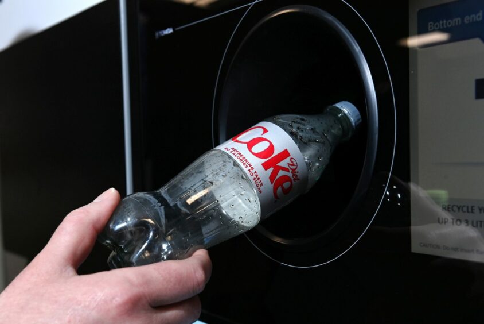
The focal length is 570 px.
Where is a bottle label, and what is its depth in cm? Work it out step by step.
Position in the image: (269, 164)
Opposite edges: (247, 130), (292, 199)
Size in the image = sqrt((292 - 247)**2 + (199 - 130)**2) = 82 px
Physical size ~ 6.6 cm
Distance from the camera = focal length * physical size / size in the image = 570 * 6.6 / 82 = 45.9 cm
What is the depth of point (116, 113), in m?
0.670
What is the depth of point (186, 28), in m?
0.593
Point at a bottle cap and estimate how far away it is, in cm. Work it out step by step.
Position in the image: (350, 112)
Opposite edges: (340, 101), (359, 123)
Size in the image = sqrt((359 - 340)**2 + (123 - 101)**2) = 29 px
Physical size ~ 2.6 cm
Distance from the camera = focal length * physical size / size in the image = 570 * 2.6 / 29 = 51.1 cm
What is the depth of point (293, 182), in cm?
46.6
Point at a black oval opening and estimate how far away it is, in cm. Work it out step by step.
Position in the image: (304, 85)
Opposite edges: (285, 9), (330, 238)
Size in the image = sqrt((330 - 285)**2 + (238 - 9)**2) = 233 px
Physical size ~ 21.5 cm
Distance from the camera = focal length * physical size / size in the image = 570 * 21.5 / 233 = 52.6 cm
